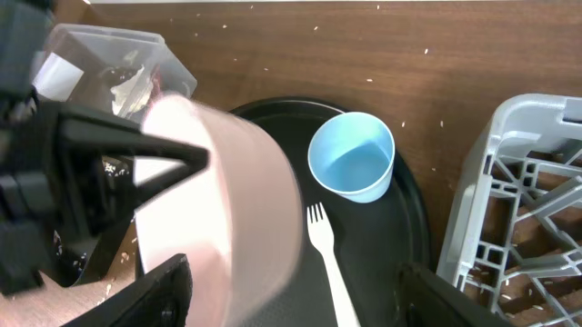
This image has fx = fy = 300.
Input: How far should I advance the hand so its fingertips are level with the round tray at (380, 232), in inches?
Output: About 7.1 inches.
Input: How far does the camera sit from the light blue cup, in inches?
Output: About 12.3 inches.
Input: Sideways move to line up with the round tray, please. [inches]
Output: 3.7 inches right.
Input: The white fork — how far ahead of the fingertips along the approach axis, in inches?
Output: About 7.5 inches.
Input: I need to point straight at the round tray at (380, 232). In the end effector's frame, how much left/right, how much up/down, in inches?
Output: 3.7 inches right, 4.8 inches down.
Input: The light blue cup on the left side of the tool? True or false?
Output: False.
